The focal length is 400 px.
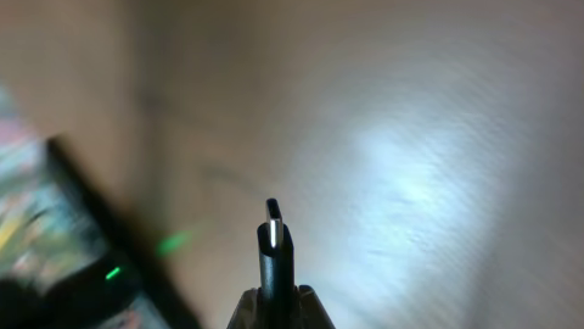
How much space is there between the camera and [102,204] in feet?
1.451

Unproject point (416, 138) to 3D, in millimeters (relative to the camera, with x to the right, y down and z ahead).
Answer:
(59, -12, 192)

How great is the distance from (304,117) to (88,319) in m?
0.294

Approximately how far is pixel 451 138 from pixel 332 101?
0.064 meters

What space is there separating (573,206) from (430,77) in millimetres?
76

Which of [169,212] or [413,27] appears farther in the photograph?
[169,212]

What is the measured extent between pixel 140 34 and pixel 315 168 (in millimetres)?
185

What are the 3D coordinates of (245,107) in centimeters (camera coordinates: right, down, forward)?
(-3.1, -3.7, 25.9)

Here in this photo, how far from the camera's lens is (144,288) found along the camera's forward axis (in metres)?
0.397

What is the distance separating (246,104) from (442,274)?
152 millimetres

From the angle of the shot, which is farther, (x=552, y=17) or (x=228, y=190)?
(x=228, y=190)

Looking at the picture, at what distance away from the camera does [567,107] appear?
153 mm

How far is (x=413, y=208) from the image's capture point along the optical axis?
0.205m

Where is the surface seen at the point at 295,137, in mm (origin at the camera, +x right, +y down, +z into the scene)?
(1, -16, 239)

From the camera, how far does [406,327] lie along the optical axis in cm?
22.9

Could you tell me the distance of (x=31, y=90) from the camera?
49.7cm

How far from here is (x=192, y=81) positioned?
0.284 m

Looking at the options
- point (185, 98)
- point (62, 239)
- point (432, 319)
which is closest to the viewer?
point (432, 319)

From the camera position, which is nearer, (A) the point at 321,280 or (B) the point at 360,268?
(B) the point at 360,268

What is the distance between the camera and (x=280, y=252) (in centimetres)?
8.6

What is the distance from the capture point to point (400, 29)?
182mm

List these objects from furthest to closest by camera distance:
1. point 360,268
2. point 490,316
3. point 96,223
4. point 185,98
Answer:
point 96,223
point 185,98
point 360,268
point 490,316

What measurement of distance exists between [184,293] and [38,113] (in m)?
0.325
